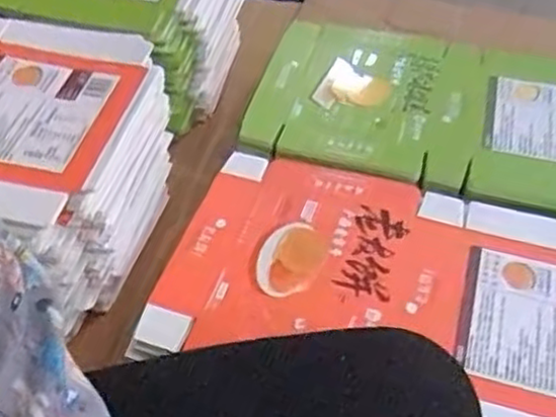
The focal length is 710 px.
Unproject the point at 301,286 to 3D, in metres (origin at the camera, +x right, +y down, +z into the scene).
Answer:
(0.022, 0.077, 0.702)

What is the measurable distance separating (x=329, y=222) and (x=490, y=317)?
191 mm

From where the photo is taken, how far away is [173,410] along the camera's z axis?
448 mm

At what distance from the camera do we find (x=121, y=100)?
0.763 meters

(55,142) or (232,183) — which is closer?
(55,142)

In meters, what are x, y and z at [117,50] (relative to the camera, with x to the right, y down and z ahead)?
(-0.190, -0.188, 0.844)

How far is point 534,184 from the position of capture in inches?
32.99

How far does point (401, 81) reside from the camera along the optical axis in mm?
993

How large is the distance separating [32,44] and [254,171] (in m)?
0.299

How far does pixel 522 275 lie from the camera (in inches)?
28.31

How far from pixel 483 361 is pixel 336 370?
0.239 metres

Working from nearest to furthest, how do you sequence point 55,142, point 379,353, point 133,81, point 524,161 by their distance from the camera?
point 379,353 → point 55,142 → point 133,81 → point 524,161

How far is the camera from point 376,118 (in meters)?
0.909

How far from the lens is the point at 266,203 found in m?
0.782

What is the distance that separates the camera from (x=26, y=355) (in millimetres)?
311

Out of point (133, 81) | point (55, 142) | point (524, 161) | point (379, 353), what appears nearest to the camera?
point (379, 353)

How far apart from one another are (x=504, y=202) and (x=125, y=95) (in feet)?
1.407

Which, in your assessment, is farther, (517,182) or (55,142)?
(517,182)

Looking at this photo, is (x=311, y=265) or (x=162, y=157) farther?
(x=162, y=157)

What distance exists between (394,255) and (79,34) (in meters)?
0.447

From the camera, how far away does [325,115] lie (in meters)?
0.948

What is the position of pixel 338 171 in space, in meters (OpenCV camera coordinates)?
(0.068, -0.042, 0.825)

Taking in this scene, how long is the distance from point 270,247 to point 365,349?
30.1 centimetres
